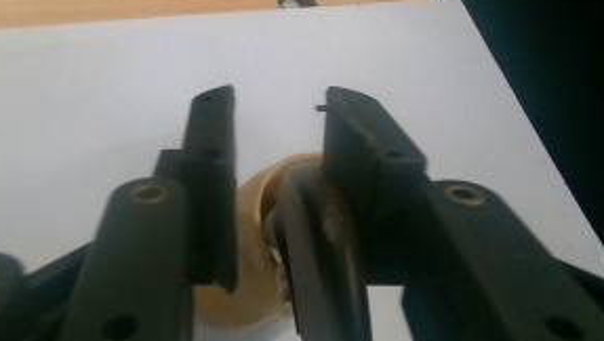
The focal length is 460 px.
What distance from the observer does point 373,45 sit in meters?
0.423

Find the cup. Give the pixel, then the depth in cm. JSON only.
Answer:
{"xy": [251, 270], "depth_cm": 18.7}

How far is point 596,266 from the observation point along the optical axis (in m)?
0.517

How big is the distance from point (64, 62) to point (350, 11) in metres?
0.266

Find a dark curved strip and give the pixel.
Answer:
(320, 287)

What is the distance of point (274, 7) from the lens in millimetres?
394

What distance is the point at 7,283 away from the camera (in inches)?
2.25

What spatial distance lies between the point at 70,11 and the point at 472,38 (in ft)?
1.442

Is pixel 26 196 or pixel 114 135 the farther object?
pixel 114 135

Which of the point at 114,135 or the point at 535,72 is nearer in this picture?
the point at 114,135

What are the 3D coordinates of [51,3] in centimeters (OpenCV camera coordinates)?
(-15.6, -10.5, 26.9)

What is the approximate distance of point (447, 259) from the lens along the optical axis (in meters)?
0.070

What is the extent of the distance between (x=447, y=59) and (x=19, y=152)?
419 millimetres

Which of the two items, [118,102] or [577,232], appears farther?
[577,232]

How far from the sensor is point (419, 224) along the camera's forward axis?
3.20 inches

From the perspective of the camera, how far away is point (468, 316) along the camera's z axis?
0.210 ft

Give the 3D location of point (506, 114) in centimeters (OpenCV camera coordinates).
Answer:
(22.1, -6.1, 52.6)

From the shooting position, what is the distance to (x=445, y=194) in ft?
0.269

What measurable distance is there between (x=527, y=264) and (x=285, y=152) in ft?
0.821
